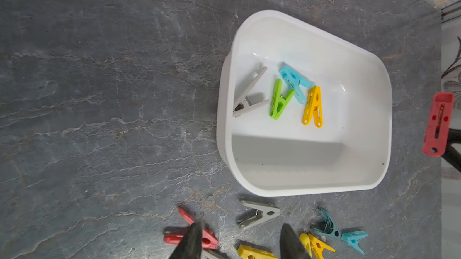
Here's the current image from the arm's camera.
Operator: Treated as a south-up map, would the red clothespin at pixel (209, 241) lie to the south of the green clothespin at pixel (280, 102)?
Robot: no
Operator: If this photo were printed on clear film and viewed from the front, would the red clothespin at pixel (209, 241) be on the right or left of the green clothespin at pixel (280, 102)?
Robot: left
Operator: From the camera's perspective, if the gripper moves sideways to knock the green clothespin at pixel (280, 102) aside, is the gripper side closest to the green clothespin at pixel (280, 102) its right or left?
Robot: right
